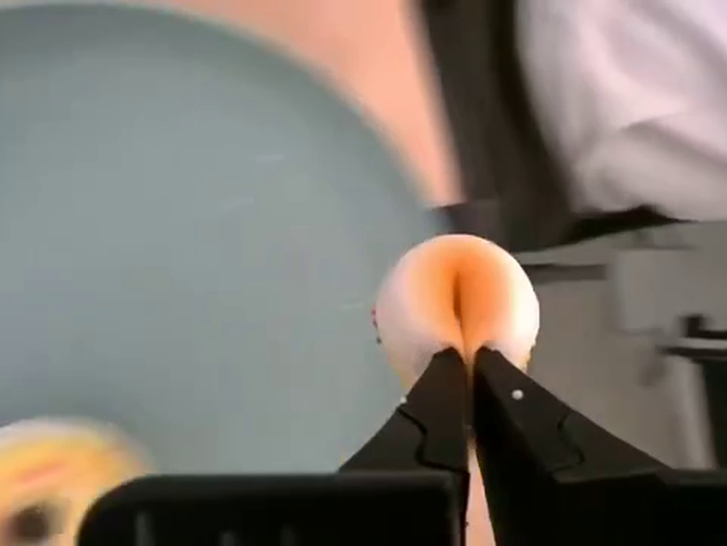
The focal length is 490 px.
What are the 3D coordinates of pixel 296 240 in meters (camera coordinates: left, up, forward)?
(0.024, 0.012, 0.183)

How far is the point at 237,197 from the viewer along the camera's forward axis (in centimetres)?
17.3

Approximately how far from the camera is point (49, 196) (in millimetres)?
144

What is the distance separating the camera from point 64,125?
0.149 m

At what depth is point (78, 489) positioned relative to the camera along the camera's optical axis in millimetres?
131

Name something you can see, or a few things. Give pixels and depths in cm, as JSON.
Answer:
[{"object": "blurred orange donut", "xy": [456, 308], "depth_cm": 11.0}]

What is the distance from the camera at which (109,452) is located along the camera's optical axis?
0.140m

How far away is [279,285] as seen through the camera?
0.176 meters

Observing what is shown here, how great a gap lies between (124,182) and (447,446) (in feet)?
0.434

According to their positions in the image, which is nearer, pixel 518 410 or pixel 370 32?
pixel 518 410

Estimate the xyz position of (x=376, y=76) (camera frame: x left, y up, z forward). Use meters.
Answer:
(-0.006, 0.083, 0.208)

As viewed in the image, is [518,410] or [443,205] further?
[443,205]

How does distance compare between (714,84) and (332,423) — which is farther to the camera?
(714,84)

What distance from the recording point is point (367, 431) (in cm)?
19.0

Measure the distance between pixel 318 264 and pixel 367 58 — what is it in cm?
9.1

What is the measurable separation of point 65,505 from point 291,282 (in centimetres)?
8.9

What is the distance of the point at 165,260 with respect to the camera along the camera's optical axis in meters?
0.157

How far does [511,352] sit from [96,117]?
136 mm
